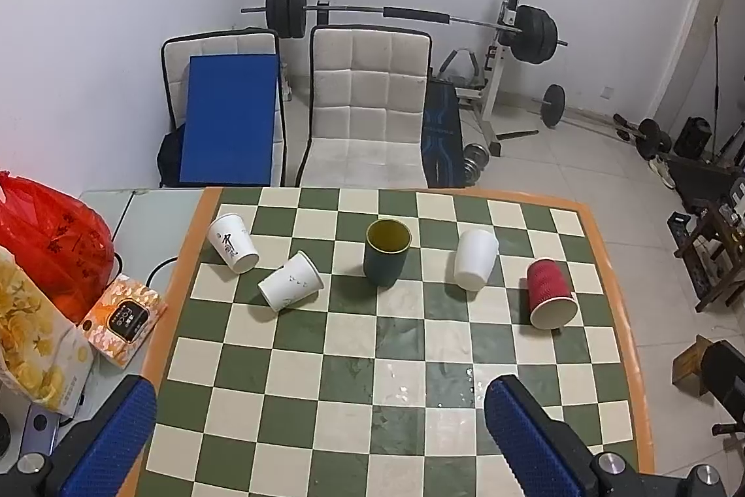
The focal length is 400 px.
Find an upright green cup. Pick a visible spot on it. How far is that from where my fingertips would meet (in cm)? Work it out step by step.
Where the fingertips would meet: at (317, 365), depth ≈ 13.1 cm
Upright green cup: at (386, 250), depth ≈ 67.2 cm
Forward = object depth − fingertip depth = 67.2 − 13.1 = 54.1 cm
Right of the fingertips ≈ 11.5 cm
Down from the fingertips ≈ -5.2 cm
Straight-line distance = √(forward² + right² + down²) = √(54.1² + 11.5² + (-5.2)²) = 55.6 cm
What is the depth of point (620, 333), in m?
0.613
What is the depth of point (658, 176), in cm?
207.4
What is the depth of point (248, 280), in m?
0.703
